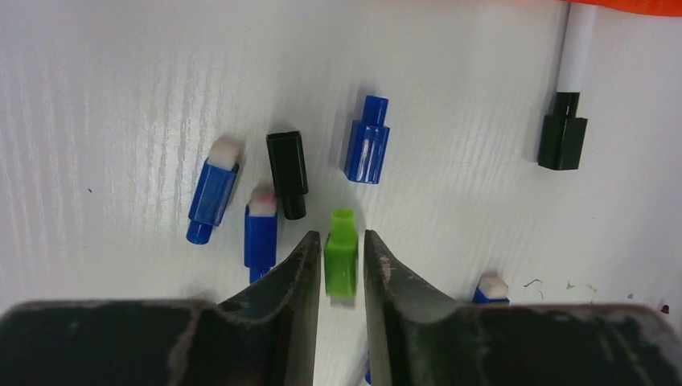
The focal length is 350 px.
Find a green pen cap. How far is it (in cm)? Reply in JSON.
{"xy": [342, 256], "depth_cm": 13.5}
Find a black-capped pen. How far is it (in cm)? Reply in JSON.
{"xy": [562, 141], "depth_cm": 14.8}
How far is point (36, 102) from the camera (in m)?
0.116
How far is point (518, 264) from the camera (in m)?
0.181
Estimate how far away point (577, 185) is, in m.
0.171
